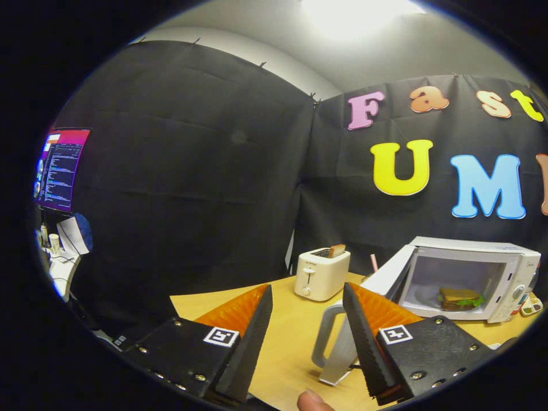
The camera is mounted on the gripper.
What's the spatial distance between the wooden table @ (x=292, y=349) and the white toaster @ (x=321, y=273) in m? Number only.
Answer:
0.274
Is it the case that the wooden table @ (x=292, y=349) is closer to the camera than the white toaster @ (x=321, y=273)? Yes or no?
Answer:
yes
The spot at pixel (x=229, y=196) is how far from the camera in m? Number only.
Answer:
0.926
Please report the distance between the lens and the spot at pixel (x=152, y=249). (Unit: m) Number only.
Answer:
0.711
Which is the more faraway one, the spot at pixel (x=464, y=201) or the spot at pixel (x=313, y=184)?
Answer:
spot at pixel (x=313, y=184)
